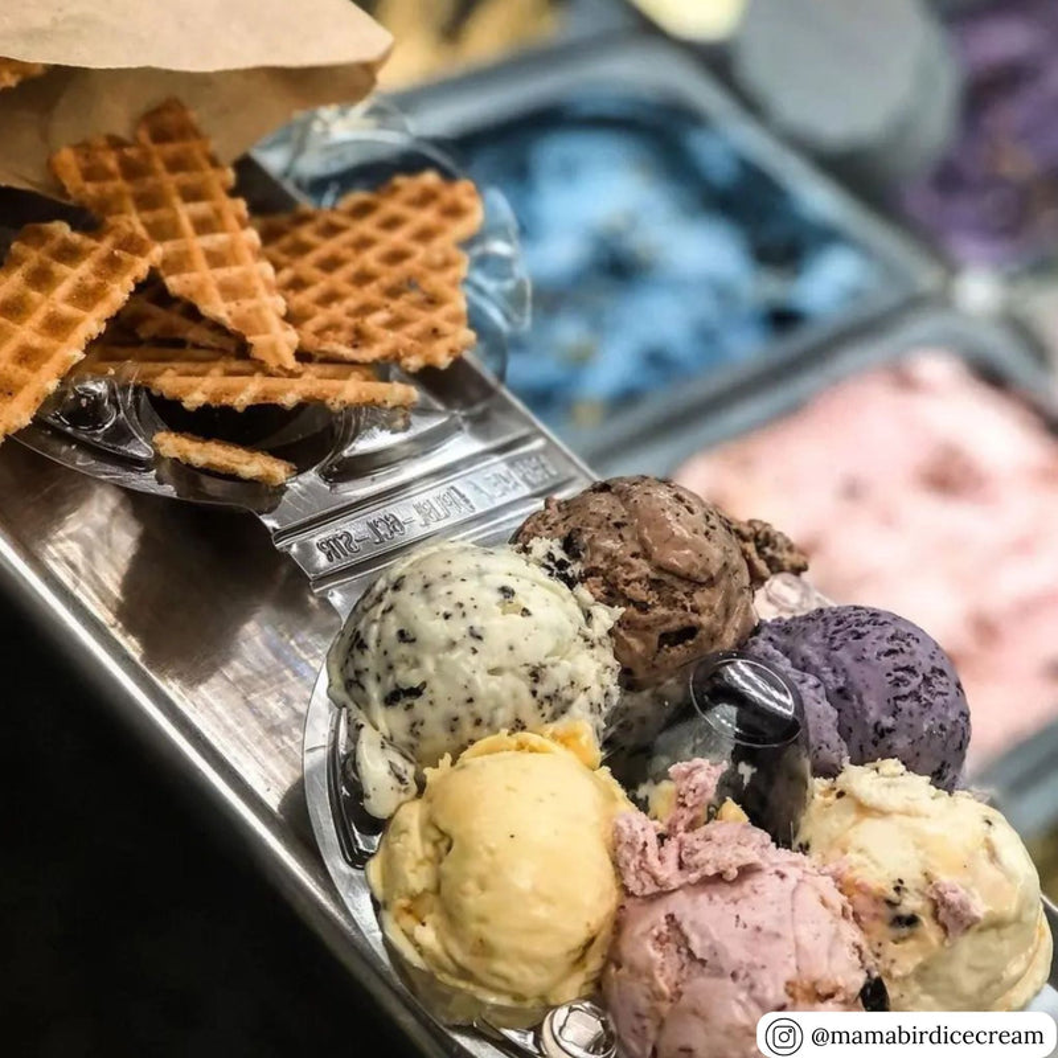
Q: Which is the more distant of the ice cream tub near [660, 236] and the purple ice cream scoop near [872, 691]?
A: The ice cream tub.
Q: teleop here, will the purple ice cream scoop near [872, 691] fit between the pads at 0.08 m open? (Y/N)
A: Y
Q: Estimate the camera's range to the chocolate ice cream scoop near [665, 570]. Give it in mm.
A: The chocolate ice cream scoop near [665, 570] sits about 439 mm away.
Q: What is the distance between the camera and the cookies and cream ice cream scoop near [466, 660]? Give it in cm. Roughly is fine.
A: I'd estimate 41 cm.
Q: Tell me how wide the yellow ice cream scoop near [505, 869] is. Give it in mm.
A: Around 45 mm across.
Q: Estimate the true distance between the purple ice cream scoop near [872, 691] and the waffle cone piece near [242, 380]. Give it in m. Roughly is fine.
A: Looks like 0.16 m.
